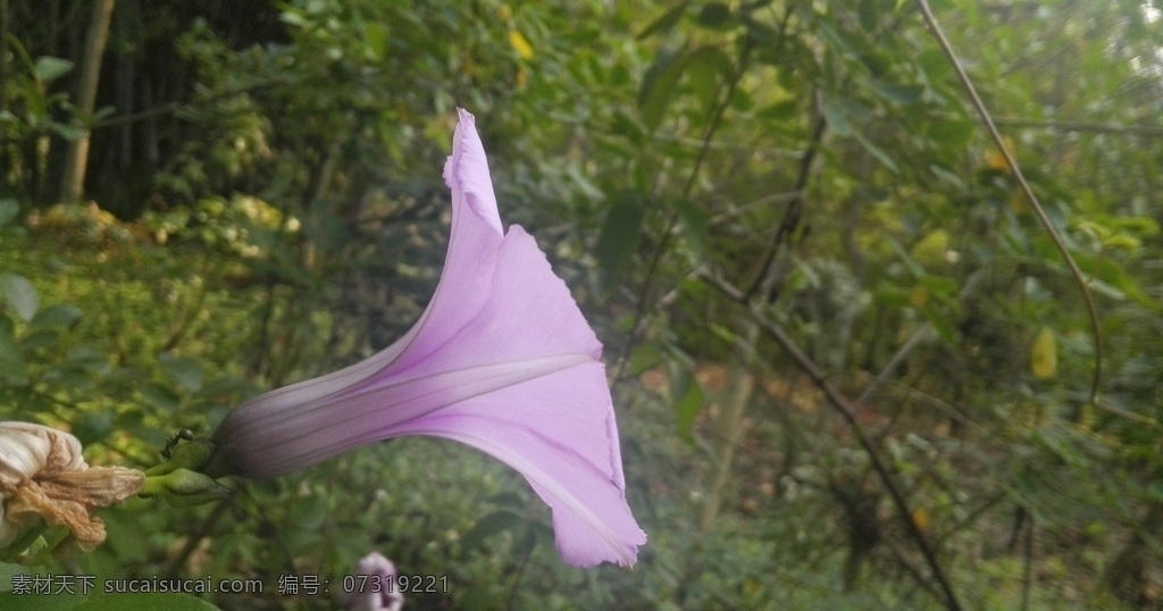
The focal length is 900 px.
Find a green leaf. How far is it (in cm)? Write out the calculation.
Pixel: (620, 236)
Edge pixels: (608, 285), (633, 192)
Apparent span = √((633 - 608)² + (285 - 192)²) = 96 px
Actual span ≈ 4.9 cm
Depth = focal length · actual span / apparent span = 900 · 4.9 / 96 = 45.9 cm
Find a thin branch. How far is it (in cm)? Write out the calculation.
Pixel: (675, 216)
Edge pixels: (615, 381), (749, 39)
Apparent span = √((749 - 615)² + (381 - 39)²) = 367 px
Actual span ≈ 20.4 cm
Depth = focal length · actual span / apparent span = 900 · 20.4 / 367 = 50.0 cm
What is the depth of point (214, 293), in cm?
62.2
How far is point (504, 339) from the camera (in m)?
0.242
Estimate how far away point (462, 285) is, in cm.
23.6
